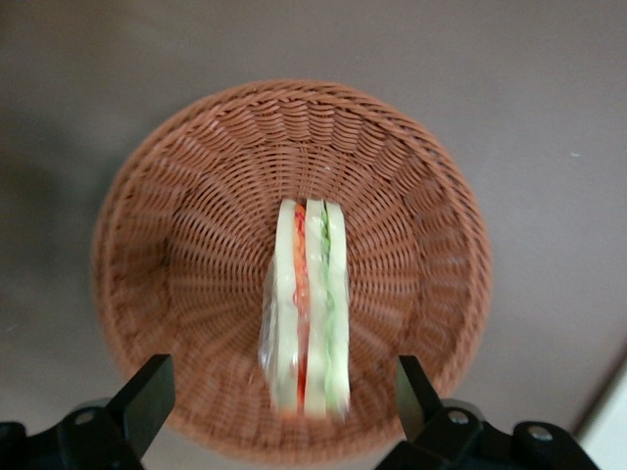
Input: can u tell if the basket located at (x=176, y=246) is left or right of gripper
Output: left
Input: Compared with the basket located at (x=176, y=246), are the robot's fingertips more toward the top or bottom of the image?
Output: bottom
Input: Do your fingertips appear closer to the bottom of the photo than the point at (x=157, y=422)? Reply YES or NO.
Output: NO
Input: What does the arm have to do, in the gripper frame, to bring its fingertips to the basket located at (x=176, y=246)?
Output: 10.4 cm left / 2.1 cm up / 16.1 cm forward
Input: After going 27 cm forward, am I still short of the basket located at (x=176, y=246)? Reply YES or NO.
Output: NO
